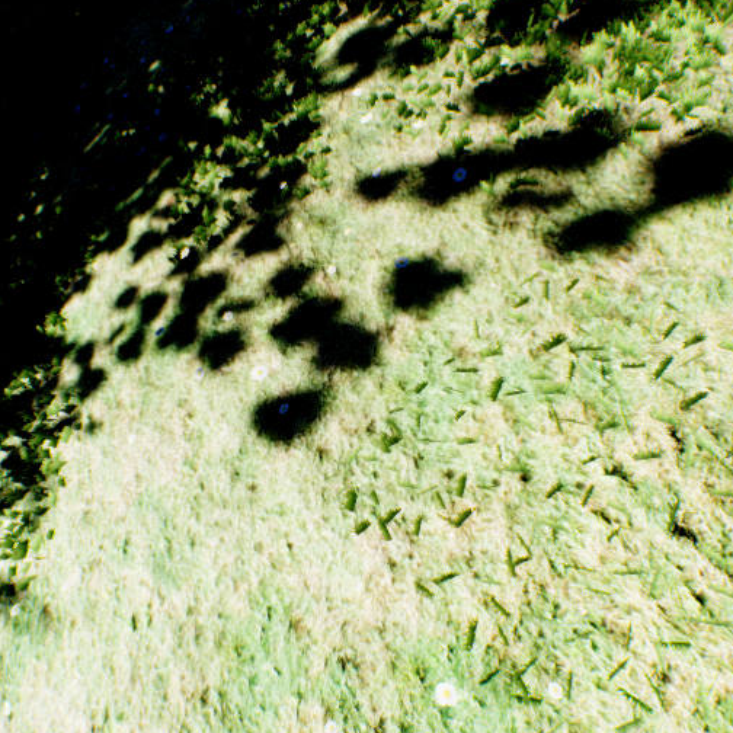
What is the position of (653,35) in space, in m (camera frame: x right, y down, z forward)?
(1.44, -1.67, 2.55)

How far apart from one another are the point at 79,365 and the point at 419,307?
9.75 feet

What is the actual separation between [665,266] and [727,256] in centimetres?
21

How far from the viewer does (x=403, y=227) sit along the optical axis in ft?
9.04

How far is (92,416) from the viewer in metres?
3.38

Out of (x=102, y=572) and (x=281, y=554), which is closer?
(x=281, y=554)

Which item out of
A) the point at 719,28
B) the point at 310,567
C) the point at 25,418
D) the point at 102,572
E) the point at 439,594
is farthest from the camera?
the point at 25,418

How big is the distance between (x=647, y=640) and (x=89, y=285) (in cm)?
469

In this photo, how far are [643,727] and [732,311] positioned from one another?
153 centimetres

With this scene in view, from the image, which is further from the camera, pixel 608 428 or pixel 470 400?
pixel 470 400

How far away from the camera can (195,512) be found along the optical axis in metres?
2.55

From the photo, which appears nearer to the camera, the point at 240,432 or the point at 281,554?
the point at 281,554

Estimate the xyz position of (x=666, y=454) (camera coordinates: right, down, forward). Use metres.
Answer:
(1.11, 0.33, 1.80)

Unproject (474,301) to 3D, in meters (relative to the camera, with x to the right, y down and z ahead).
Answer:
(0.53, -0.32, 2.40)

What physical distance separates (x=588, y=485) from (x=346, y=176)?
2341 mm

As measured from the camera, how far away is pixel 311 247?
302cm

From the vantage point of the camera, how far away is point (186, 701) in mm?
2112

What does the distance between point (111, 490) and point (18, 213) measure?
501cm

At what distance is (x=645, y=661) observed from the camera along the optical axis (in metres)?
1.56

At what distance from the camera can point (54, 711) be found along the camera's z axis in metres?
2.44

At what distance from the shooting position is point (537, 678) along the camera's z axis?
1.65 meters

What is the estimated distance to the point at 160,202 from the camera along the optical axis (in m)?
4.15

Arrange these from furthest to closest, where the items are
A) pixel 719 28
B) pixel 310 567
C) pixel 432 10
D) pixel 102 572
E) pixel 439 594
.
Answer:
pixel 432 10, pixel 102 572, pixel 719 28, pixel 310 567, pixel 439 594
